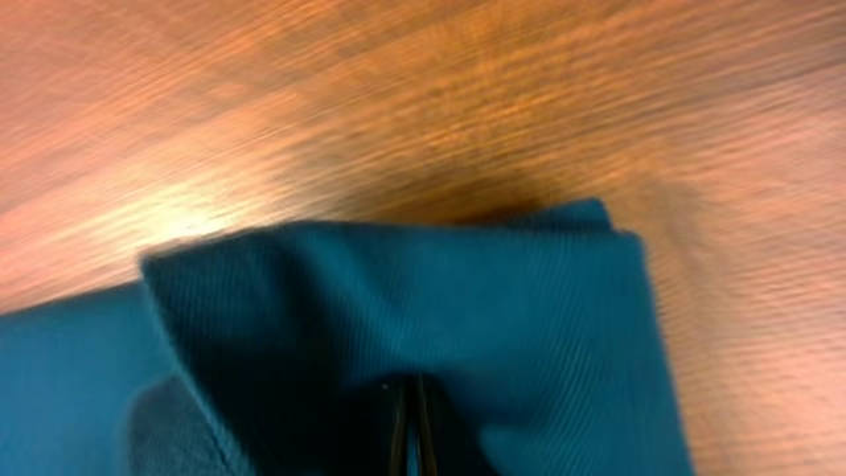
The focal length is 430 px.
Depth aside, aligning with the blue knit cloth near (312, 308) needs a move of three centimetres to the left and zero centimetres up.
The forward offset of the blue knit cloth near (312, 308) from the gripper's fingertips along the tool axis is three centimetres.
